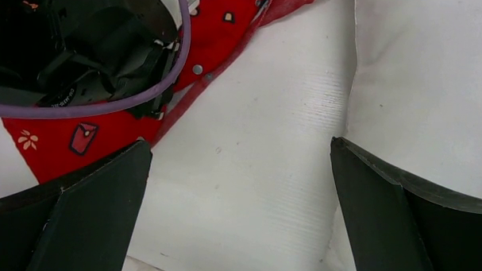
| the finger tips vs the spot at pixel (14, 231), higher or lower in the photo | higher |
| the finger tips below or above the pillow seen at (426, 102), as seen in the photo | below |
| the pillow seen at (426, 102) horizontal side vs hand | right |
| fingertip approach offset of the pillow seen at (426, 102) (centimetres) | 7 |
